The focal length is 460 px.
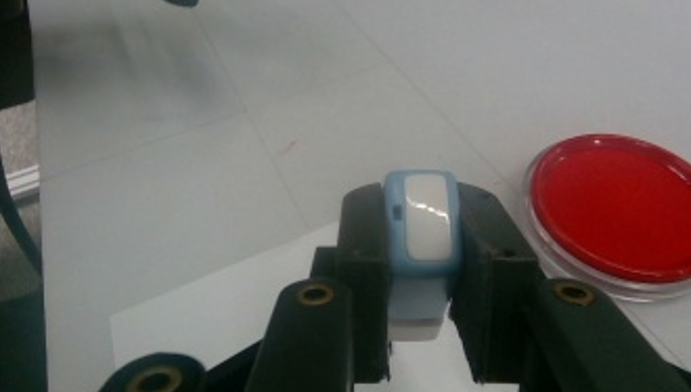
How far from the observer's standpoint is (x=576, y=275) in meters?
0.170

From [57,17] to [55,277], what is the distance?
0.766ft

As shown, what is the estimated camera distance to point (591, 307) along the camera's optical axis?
0.065m

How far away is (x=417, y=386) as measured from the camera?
0.509ft

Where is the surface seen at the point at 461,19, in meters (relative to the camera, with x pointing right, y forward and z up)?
(0.078, 0.300, 0.118)

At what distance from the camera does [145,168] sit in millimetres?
235

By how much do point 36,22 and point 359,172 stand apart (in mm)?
280

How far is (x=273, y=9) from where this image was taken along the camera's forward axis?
0.327 meters

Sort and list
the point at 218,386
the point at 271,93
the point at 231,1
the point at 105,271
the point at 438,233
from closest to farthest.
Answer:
1. the point at 218,386
2. the point at 438,233
3. the point at 105,271
4. the point at 271,93
5. the point at 231,1

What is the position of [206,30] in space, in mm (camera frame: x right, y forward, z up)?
(-94, 316, 113)

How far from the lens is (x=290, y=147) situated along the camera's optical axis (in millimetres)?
236

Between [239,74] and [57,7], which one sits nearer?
[239,74]

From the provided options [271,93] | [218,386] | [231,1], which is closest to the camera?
[218,386]

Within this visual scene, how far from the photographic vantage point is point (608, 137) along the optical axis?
200 mm

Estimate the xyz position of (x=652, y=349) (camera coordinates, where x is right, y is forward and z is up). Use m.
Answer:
(0.040, 0.056, -0.020)

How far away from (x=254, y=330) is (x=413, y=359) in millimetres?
60

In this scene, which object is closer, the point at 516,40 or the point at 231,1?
the point at 516,40

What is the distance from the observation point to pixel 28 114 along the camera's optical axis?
137.1 cm

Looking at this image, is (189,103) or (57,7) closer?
(189,103)

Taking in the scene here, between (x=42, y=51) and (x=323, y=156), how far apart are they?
0.219 meters

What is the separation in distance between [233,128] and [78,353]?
0.126 m

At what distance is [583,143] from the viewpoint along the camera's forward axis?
200mm

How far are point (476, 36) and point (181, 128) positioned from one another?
188 mm
